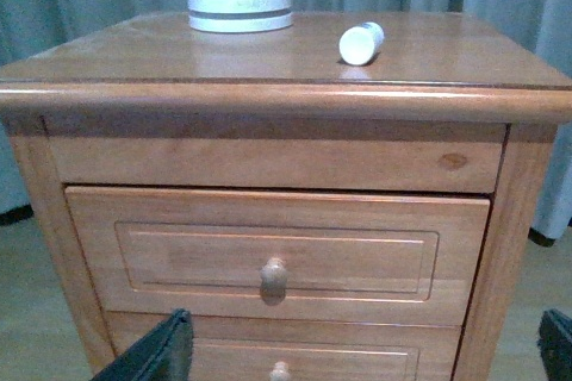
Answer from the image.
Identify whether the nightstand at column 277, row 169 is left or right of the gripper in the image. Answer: left
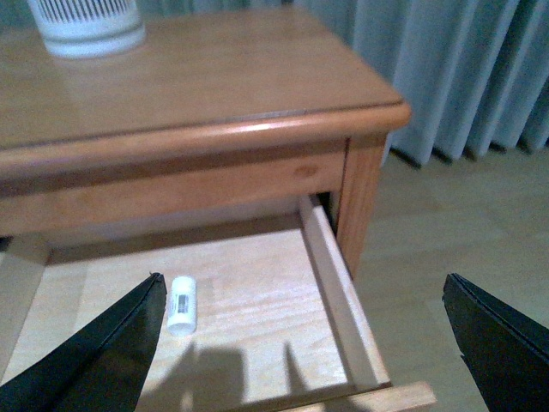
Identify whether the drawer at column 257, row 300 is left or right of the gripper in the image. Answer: left
